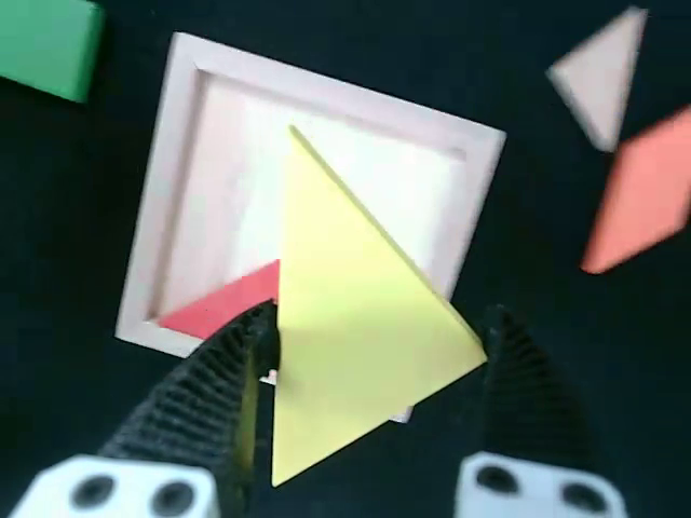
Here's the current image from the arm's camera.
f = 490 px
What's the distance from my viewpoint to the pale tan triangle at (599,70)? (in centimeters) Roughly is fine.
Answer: The pale tan triangle at (599,70) sits about 18 centimeters away.
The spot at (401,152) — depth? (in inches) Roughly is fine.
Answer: Maybe 7 inches.
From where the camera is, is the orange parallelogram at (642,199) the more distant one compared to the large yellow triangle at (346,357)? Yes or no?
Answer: yes
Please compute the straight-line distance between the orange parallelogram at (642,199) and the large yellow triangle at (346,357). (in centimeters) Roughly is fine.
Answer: Looks like 14 centimeters.
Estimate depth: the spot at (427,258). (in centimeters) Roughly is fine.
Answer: Maybe 20 centimeters.
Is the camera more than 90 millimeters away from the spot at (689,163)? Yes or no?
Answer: yes
